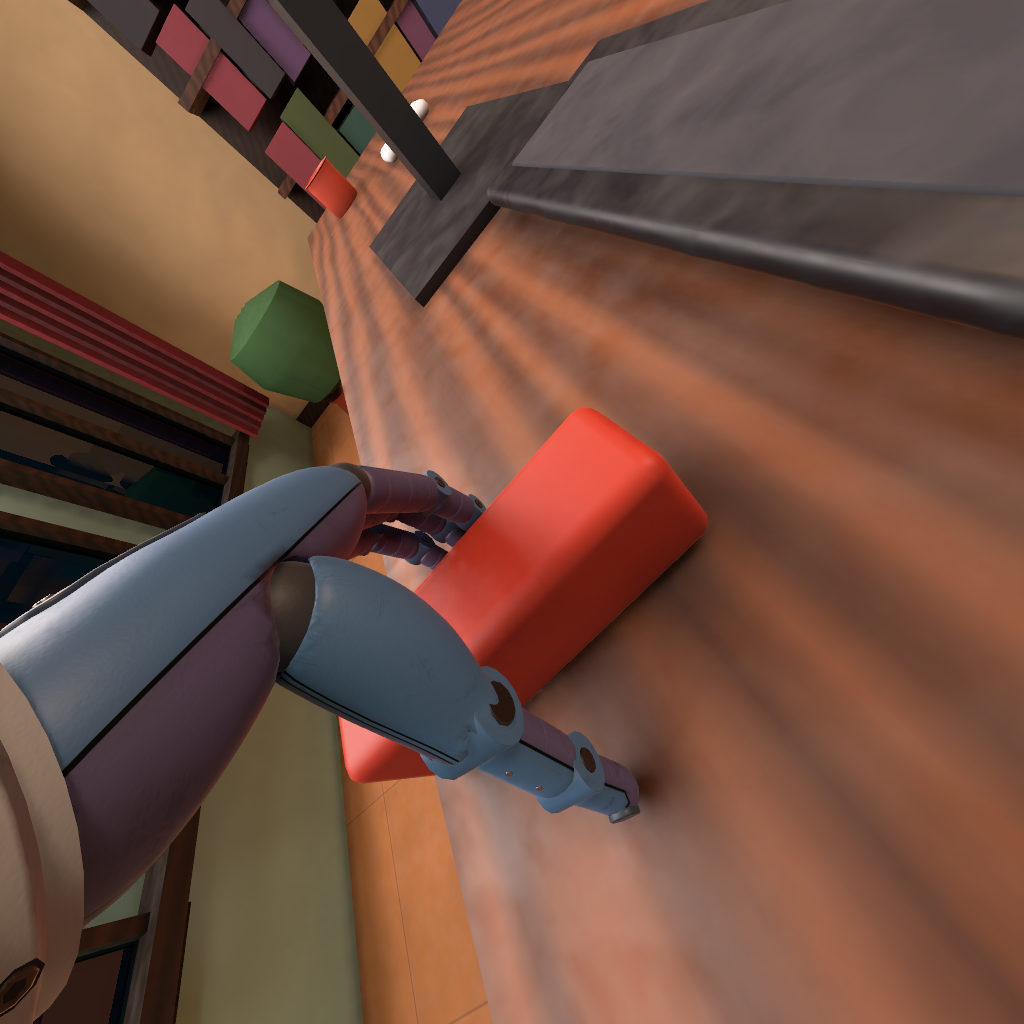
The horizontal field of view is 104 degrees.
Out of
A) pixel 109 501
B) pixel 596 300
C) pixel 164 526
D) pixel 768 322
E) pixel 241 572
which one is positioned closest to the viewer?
pixel 241 572

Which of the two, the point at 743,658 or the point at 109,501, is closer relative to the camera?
the point at 743,658

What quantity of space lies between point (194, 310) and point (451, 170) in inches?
109.12

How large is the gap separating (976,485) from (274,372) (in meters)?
2.245

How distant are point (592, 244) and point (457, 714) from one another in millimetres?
319

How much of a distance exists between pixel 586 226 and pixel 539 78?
420mm

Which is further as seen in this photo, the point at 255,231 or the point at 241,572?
the point at 255,231

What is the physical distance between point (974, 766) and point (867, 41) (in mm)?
269

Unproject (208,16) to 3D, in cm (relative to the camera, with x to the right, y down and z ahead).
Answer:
(-117.2, -191.4, 153.3)

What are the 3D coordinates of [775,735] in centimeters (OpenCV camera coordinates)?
(8.2, 7.0, 12.4)

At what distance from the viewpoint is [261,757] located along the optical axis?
4.082 ft

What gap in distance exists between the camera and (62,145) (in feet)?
6.108

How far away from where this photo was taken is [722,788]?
0.127 m

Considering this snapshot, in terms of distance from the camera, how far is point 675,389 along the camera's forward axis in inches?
7.72

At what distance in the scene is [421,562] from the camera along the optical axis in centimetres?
22.1

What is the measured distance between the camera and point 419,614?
0.295ft

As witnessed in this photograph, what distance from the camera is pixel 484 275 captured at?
38.3 cm

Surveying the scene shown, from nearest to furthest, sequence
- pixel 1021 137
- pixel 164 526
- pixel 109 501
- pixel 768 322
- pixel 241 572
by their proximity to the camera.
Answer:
1. pixel 241 572
2. pixel 1021 137
3. pixel 768 322
4. pixel 109 501
5. pixel 164 526

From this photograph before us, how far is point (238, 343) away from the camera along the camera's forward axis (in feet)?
5.944

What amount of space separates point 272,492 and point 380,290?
60.7 centimetres

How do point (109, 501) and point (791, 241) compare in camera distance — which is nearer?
point (791, 241)

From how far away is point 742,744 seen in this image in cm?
12.8

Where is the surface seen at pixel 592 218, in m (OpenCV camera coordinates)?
(0.052, -0.190, 0.257)
